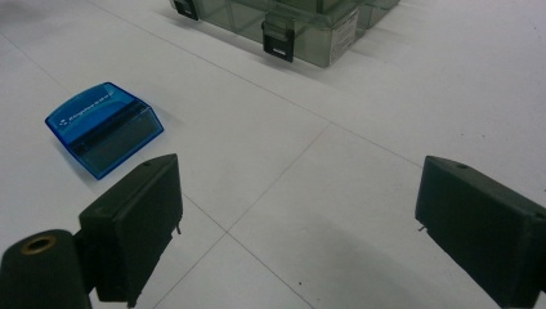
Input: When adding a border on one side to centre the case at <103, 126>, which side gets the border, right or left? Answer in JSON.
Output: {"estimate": "left"}
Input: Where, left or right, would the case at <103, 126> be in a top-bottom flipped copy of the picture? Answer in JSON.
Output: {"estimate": "left"}
